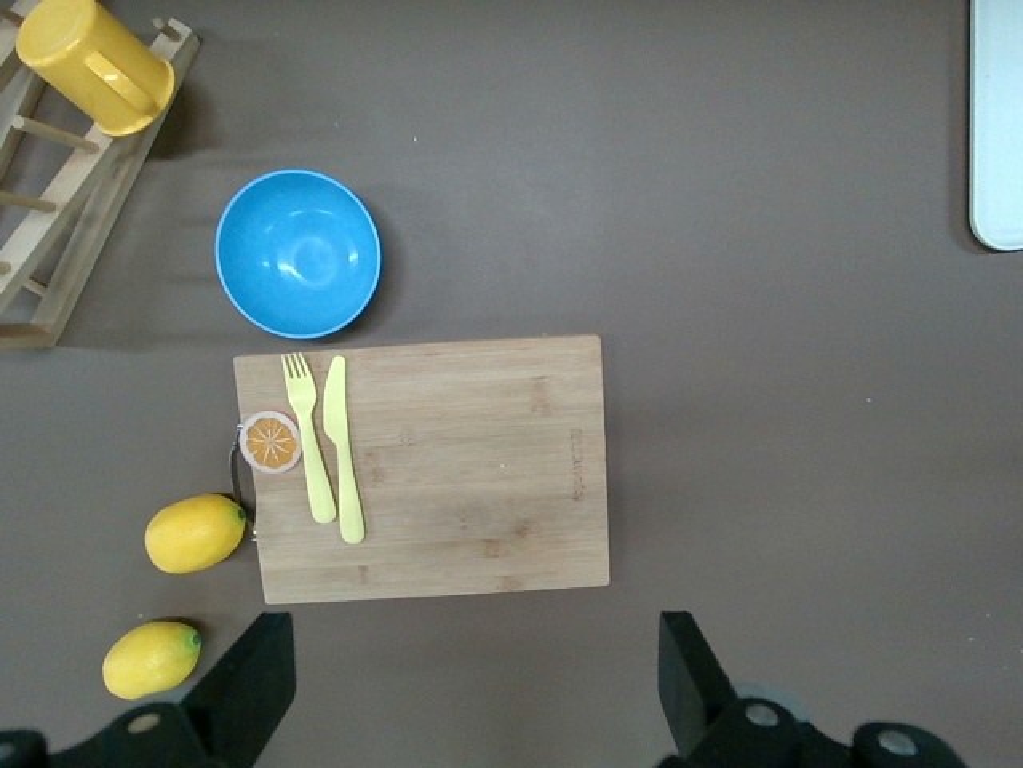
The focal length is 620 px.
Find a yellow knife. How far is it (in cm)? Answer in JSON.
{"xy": [336, 396], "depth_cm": 55.4}
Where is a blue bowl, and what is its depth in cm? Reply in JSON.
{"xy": [296, 239], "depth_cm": 53.2}
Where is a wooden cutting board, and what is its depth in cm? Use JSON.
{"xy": [477, 436], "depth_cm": 56.5}
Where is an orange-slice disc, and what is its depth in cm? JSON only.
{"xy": [267, 440], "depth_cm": 55.7}
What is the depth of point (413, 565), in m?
0.582
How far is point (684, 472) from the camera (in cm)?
58.4
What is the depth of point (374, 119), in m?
0.535
